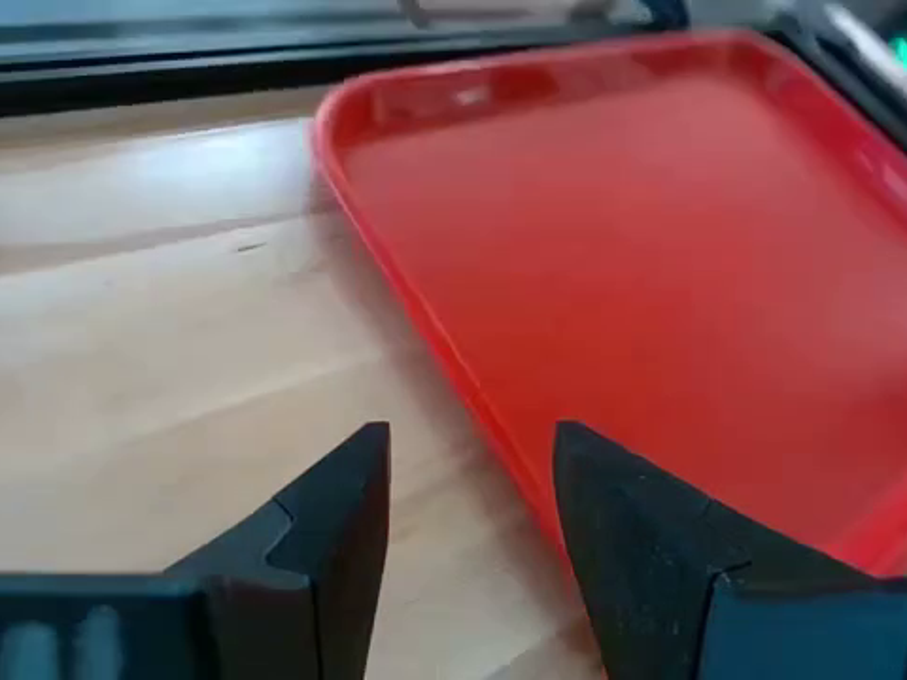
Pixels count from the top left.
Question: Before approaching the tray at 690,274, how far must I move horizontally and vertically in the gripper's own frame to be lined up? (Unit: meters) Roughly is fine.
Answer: 0.15 right; 0.03 down

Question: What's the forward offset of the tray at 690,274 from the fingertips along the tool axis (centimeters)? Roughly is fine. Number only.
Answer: 26

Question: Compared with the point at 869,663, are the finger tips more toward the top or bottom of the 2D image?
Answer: top

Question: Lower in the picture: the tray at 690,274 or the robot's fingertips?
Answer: the robot's fingertips

